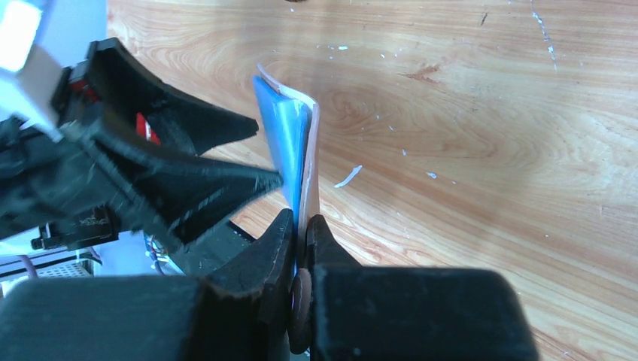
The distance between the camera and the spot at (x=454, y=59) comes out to twenty-one centimetres.
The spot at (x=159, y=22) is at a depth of forty-five centimetres.
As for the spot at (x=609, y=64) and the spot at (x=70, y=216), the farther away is the spot at (x=70, y=216).
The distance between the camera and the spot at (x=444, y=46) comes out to twenty-one centimetres.
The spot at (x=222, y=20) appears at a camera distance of thirty-six centimetres.
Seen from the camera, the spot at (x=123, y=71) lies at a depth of twenty-one centimetres.
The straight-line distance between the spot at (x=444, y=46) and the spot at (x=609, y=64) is nine centimetres.
